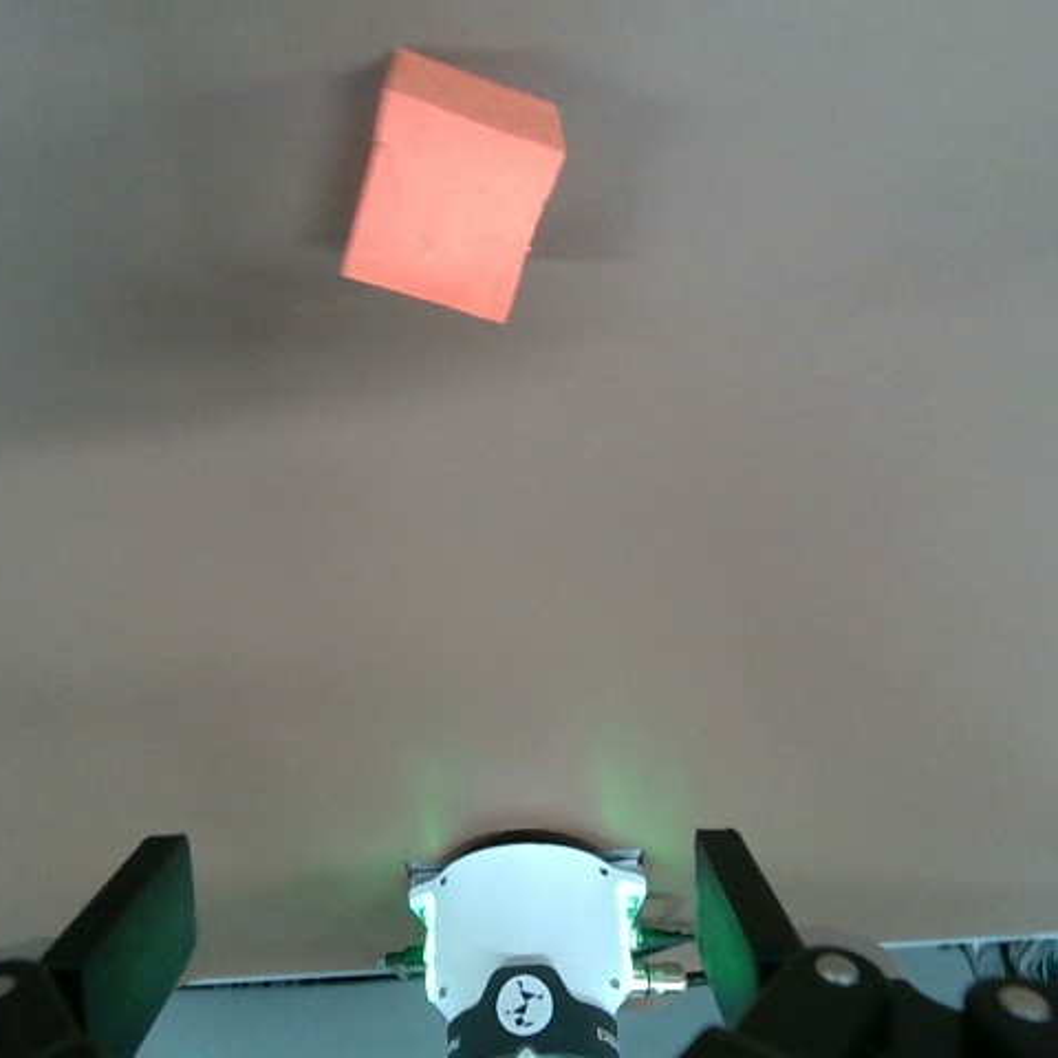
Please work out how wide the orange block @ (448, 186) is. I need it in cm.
5.8 centimeters
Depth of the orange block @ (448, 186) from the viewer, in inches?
10.8 inches
